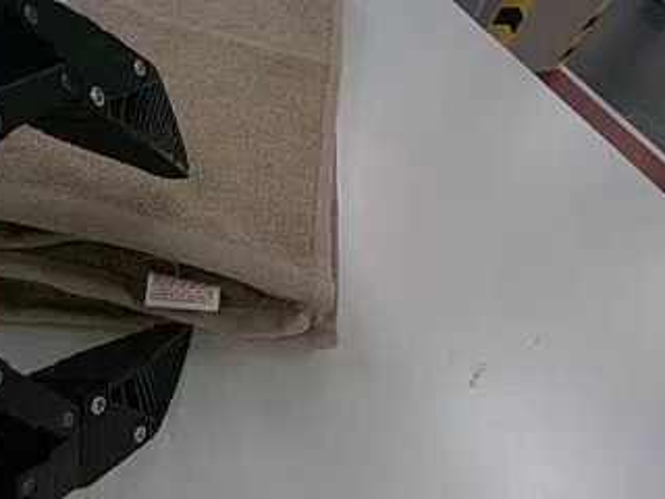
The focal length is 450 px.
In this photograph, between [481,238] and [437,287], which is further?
[481,238]

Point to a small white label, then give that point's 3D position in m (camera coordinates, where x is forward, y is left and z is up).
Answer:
[181, 294], at (0.186, 0.061, -0.018)

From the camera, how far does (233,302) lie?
19.9 cm

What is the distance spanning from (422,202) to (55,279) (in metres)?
0.209

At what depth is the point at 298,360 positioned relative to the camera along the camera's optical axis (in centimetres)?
20.5

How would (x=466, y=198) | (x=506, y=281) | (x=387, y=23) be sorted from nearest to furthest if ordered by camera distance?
(x=506, y=281) < (x=466, y=198) < (x=387, y=23)

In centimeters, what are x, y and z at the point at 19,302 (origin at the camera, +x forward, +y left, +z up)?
(18.4, 12.4, -2.1)

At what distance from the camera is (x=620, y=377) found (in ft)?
0.846

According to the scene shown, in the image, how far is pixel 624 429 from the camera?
0.776 feet

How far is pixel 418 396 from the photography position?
213mm

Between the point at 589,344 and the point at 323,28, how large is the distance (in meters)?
0.312

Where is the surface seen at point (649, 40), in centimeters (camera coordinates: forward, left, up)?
(388.2, -284.6, 187.5)

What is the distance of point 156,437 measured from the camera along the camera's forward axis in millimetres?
171

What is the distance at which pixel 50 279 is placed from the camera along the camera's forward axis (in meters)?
0.179

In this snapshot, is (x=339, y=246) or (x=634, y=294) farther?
(x=634, y=294)

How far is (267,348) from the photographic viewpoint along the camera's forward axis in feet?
0.672

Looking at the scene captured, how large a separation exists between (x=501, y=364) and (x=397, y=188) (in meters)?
0.128

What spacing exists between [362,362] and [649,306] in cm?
22.7
